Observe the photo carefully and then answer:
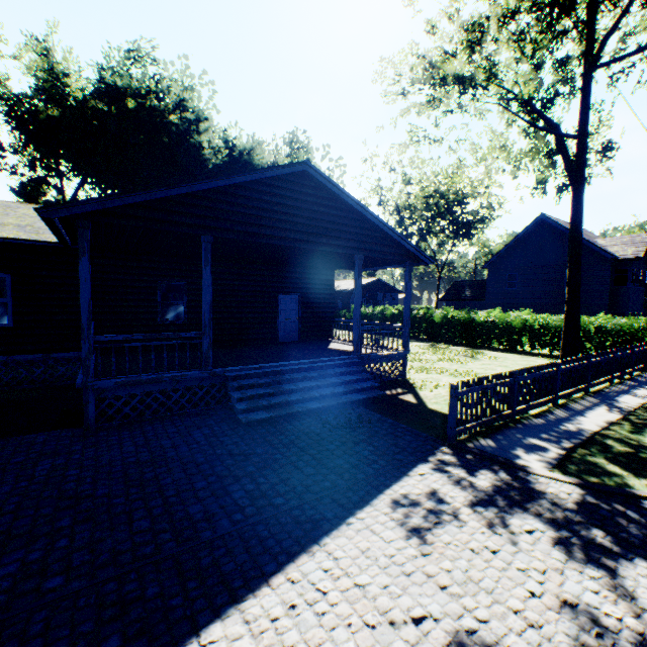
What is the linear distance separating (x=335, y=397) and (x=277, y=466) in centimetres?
374

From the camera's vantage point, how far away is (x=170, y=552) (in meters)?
3.69

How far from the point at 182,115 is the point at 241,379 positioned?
38.4 m

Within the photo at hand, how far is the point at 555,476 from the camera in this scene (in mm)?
5312

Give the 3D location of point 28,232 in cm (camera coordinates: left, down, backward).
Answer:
(875, -272, -960)

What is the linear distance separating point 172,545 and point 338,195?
895cm

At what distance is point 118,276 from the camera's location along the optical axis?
445 inches

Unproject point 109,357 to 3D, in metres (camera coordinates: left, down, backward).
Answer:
(6.84, 1.08, -10.35)

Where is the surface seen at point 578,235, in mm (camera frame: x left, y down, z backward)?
(-12360, -4283, -15664)

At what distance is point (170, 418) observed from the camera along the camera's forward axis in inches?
310

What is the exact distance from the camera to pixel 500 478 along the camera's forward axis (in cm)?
532

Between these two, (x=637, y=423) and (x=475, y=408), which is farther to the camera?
(x=637, y=423)

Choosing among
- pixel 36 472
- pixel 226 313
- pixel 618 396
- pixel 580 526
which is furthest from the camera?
pixel 226 313

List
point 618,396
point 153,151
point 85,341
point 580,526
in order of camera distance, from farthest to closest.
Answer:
point 153,151
point 618,396
point 85,341
point 580,526

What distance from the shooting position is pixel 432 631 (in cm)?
280

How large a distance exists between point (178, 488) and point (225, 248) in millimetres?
7034

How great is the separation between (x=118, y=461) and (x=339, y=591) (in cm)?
457

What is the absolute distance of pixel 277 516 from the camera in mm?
4359

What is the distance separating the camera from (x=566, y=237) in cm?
2841

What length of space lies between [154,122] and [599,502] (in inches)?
1727

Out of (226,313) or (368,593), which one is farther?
(226,313)

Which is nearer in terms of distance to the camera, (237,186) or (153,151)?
(237,186)

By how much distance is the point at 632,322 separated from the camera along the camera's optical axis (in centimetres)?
1600
